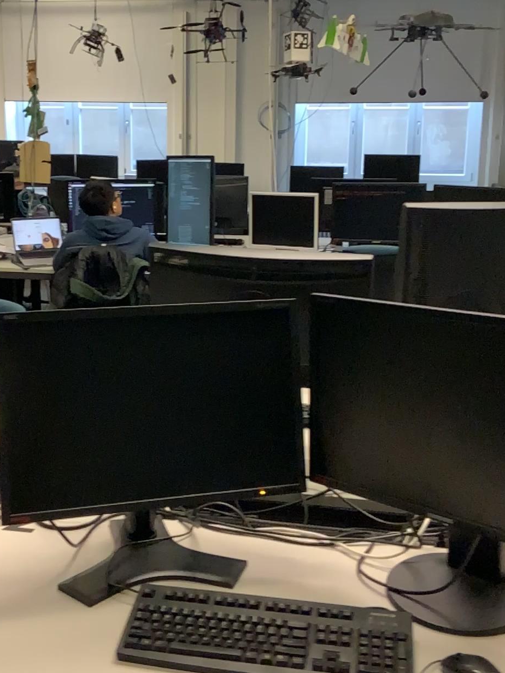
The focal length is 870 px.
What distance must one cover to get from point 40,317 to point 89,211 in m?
3.29

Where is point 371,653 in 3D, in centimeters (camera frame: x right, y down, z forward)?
(18, 47, 135)

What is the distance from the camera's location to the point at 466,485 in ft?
4.84

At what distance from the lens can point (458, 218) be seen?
2.04 meters

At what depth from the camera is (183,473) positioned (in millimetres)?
1581

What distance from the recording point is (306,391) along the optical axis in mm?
1672

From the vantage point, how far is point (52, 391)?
4.92 ft

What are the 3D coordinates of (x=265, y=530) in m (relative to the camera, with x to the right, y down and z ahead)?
(0.03, 0.39, 1.80)

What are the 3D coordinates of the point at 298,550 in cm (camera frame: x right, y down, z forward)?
(9, 41, 172)

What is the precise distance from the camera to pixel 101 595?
154 centimetres

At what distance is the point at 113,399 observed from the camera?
1.54 metres

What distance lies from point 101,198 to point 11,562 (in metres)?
3.28

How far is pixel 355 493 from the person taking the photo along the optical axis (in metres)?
1.64

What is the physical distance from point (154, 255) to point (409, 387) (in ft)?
2.94

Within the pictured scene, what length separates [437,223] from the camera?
2.04 meters
